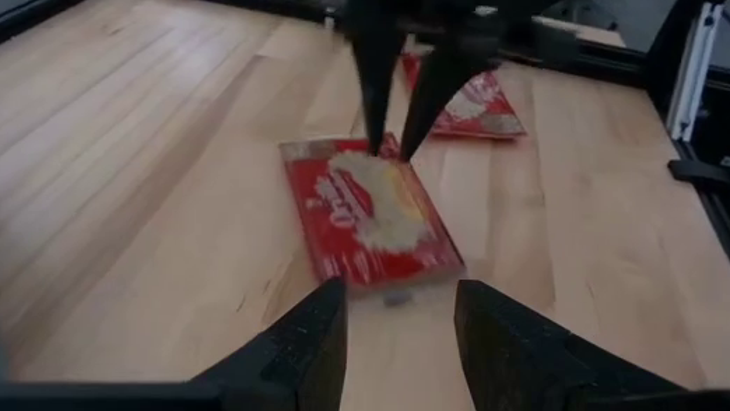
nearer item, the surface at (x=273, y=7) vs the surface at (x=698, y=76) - The surface at (x=698, y=76).
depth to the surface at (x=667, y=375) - 10.9 inches.
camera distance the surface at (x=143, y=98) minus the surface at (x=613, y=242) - 2.9 inches.
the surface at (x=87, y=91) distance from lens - 17.1 inches.
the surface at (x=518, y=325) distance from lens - 3.0 inches.
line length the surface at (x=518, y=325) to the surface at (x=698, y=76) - 22.0 inches.
